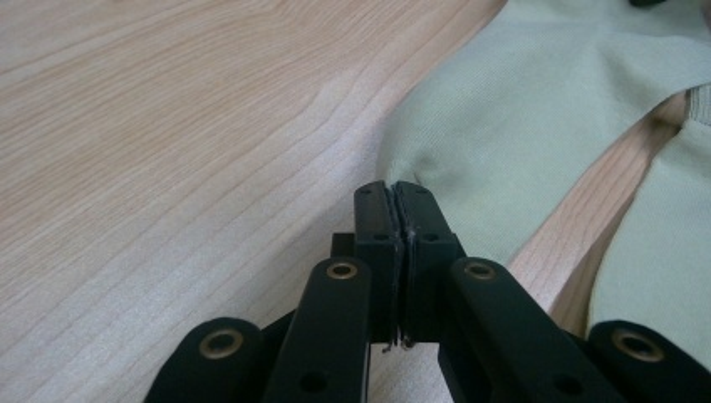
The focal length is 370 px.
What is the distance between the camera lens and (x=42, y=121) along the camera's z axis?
5.24 inches

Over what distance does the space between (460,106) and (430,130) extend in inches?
0.67

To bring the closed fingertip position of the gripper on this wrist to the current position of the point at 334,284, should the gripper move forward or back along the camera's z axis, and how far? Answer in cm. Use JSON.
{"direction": "back", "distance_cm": 4.7}

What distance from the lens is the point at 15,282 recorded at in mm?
110

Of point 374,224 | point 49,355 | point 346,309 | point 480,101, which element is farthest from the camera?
point 480,101

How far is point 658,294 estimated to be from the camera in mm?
126

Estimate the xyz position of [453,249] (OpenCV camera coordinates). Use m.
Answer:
(0.020, 0.010, 0.075)

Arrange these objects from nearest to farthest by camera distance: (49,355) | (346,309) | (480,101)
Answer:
1. (346,309)
2. (49,355)
3. (480,101)

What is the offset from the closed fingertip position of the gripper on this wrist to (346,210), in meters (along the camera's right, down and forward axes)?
(-0.013, -0.004, 0.016)

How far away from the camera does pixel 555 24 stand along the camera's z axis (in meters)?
0.167

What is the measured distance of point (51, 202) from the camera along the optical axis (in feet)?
0.397

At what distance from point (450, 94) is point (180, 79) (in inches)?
4.18

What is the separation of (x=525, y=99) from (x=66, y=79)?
0.180m

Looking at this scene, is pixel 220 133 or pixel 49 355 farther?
pixel 220 133

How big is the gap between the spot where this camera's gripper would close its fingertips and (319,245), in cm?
2.5

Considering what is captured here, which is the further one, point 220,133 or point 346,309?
point 220,133

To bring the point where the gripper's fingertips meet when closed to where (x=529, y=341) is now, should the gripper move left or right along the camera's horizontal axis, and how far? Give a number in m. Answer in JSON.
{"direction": "right", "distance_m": 0.016}

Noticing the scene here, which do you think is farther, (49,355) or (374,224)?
(49,355)

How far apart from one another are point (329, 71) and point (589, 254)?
4.88 inches

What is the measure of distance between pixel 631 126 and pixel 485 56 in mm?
76

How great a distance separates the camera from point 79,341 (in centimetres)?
10.5

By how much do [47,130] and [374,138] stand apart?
0.395 feet

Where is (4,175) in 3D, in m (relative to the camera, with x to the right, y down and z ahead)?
(-0.120, -0.009, 0.123)

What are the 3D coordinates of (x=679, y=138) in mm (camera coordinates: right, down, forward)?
(132, -26, 147)

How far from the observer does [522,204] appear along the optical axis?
125mm

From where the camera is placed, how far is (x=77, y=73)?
5.63 inches

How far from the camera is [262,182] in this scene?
0.131 metres
